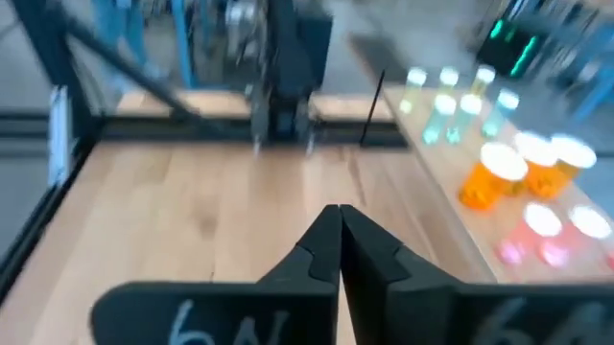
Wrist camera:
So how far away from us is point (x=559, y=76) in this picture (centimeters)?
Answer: 308.2
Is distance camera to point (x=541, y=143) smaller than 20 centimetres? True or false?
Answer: False
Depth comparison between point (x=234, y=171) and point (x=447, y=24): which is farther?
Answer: point (x=447, y=24)
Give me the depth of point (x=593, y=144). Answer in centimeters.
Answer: 248.5
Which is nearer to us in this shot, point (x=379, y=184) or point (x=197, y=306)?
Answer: point (x=197, y=306)
